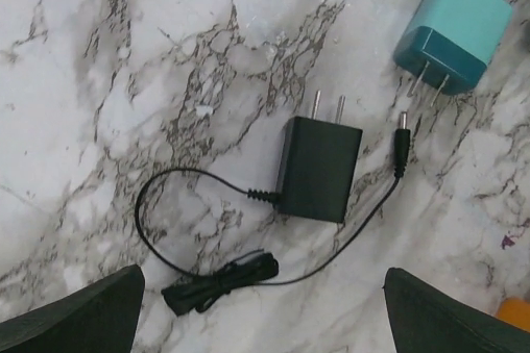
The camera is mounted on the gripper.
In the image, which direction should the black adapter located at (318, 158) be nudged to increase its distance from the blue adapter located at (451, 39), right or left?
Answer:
left
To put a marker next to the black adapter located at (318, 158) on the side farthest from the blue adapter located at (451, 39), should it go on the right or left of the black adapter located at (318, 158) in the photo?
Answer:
left
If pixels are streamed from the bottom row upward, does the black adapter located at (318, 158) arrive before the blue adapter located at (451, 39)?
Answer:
yes
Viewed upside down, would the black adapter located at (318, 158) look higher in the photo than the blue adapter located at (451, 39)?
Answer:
yes
